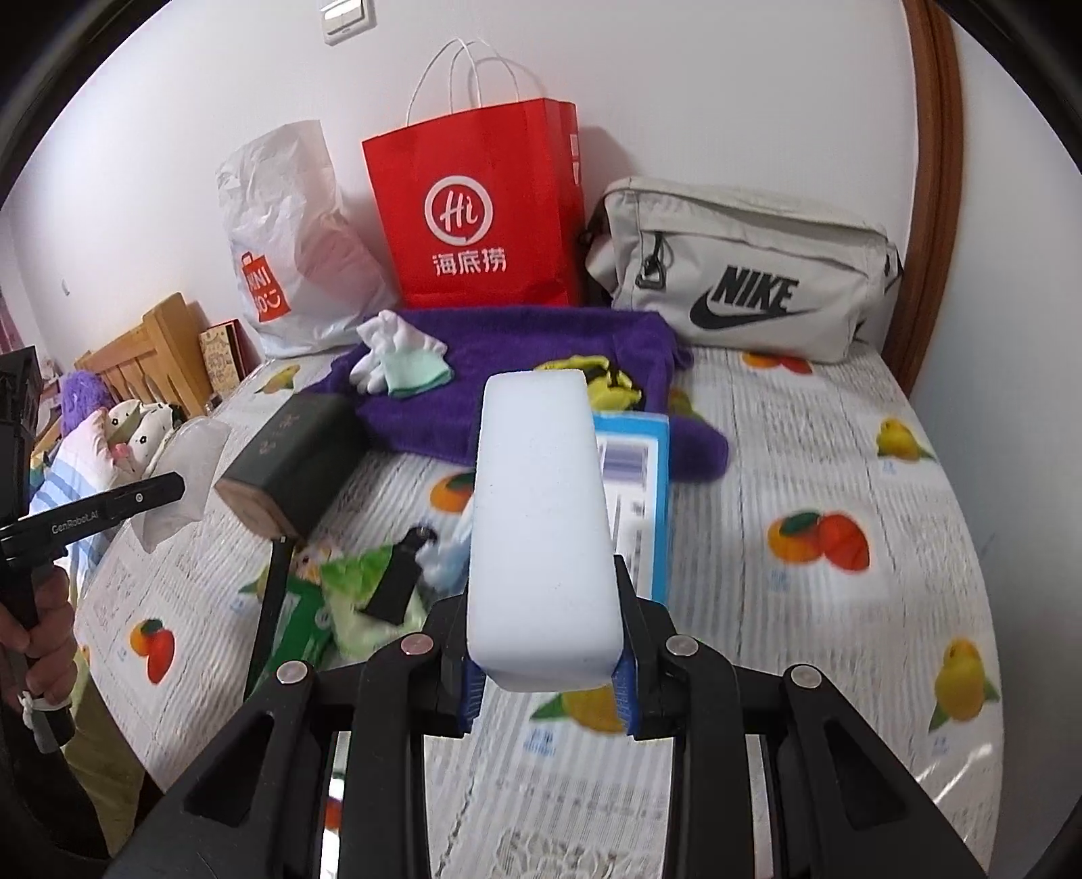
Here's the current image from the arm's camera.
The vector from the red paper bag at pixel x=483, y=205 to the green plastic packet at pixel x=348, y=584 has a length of 39.1 cm.
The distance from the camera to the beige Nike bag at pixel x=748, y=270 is 35.6 cm.
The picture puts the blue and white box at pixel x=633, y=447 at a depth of 24.0 cm.
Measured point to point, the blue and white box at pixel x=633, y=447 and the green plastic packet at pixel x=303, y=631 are 24.3 cm apart.
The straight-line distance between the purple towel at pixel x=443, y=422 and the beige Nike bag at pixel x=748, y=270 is 33.0 cm.
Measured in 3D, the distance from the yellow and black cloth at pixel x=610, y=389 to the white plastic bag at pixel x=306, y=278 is 39.2 cm.
